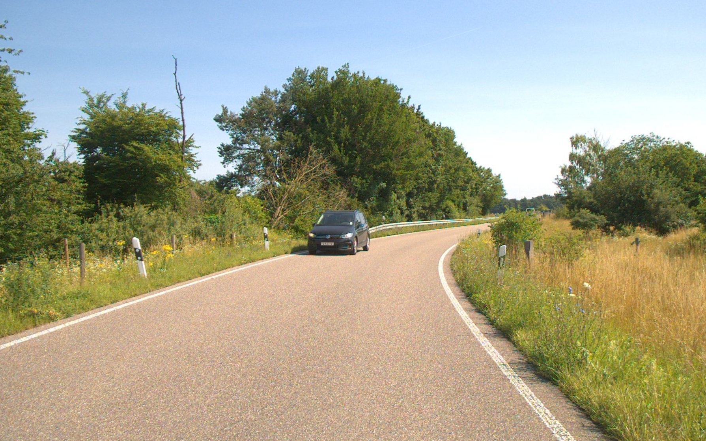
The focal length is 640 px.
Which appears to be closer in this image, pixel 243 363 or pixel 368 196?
pixel 243 363

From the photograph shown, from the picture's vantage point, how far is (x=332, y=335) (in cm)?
789

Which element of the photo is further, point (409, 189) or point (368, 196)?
point (409, 189)

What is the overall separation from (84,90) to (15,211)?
34.9 feet

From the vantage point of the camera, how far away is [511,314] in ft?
28.4

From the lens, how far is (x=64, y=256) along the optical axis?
965 inches

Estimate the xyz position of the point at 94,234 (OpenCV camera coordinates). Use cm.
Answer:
(-1032, 54, 2569)

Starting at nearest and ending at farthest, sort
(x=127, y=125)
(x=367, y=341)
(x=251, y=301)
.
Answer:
(x=367, y=341) < (x=251, y=301) < (x=127, y=125)

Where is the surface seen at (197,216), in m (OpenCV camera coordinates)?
(-7.92, -0.18, 32.59)

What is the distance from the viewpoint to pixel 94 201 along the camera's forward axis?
28035 mm

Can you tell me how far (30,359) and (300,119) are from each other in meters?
43.2

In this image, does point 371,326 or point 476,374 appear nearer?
point 476,374

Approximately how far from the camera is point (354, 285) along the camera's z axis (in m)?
13.6

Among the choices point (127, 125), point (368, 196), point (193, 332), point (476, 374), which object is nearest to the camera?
point (476, 374)

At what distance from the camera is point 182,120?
30.5 m

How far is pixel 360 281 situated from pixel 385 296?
2.74m

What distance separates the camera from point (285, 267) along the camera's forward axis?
17769 millimetres

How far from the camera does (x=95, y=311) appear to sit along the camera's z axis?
9.75 metres

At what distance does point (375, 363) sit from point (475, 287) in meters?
5.90

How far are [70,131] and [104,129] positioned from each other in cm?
486

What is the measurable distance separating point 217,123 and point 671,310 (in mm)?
45704

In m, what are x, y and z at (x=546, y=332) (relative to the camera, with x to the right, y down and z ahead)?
(2.02, 1.11, 6.60)

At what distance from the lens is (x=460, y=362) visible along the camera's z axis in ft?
21.4
